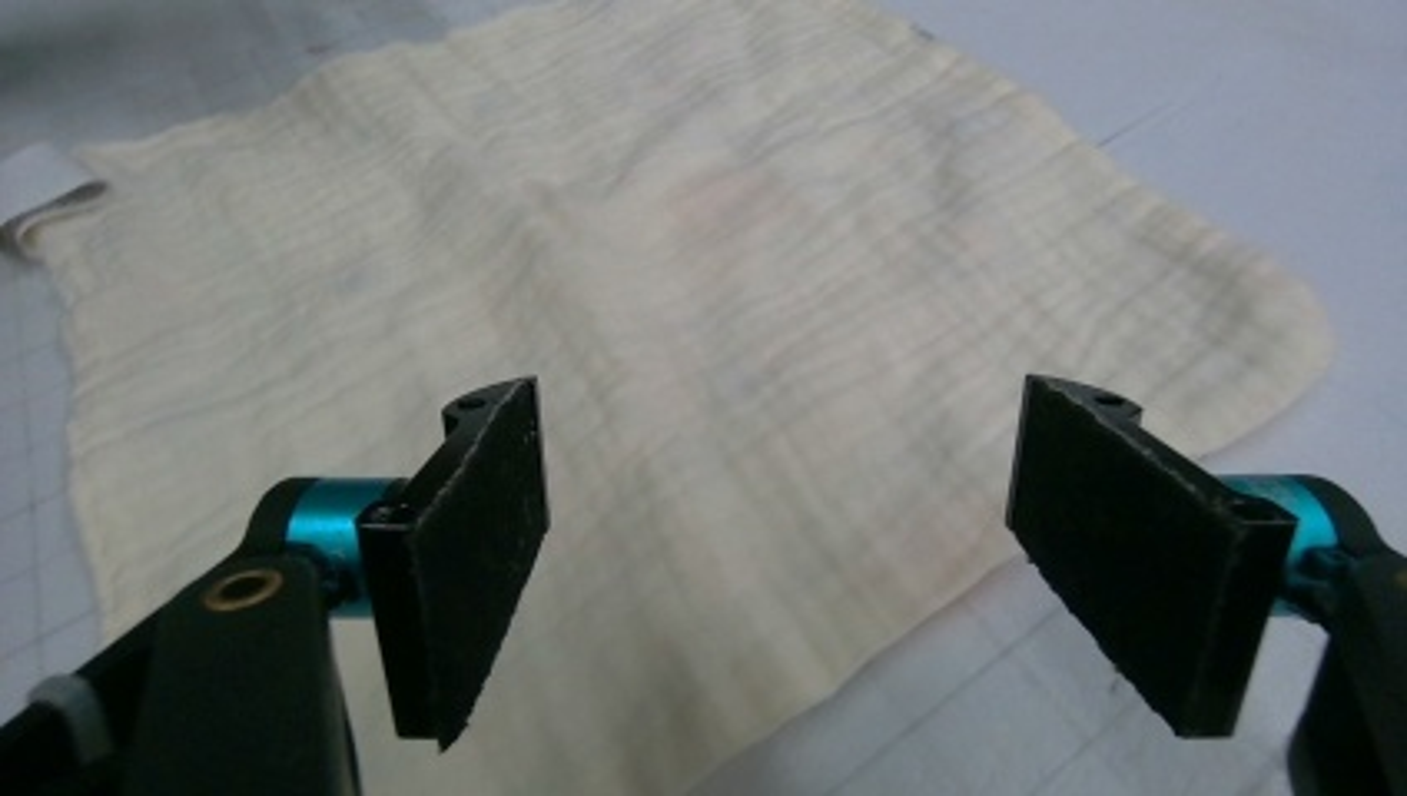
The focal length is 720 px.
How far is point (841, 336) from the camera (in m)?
0.185
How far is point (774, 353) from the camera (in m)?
0.184
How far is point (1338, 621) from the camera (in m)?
0.060
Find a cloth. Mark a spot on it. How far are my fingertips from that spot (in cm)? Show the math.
Where the fingertips would meet: pixel (759, 439), depth ≈ 11.2 cm
Cloth: pixel (711, 207), depth ≈ 22.0 cm
Ahead = object depth - fingertip depth = 22.0 - 11.2 = 10.8 cm
Right of the fingertips ≈ -0.6 cm
Down from the fingertips ≈ -6.4 cm
Total distance = sqrt(ahead^2 + right^2 + down^2) = sqrt(10.8^2 + (-0.6)^2 + (-6.4)^2) = 12.6 cm
